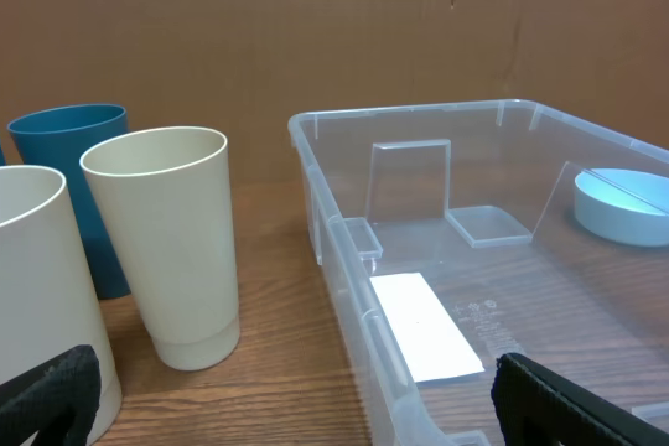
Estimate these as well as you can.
(1) which closer to fingertip, the white label @ 440,354 or the container @ 440,186
Solution: The white label
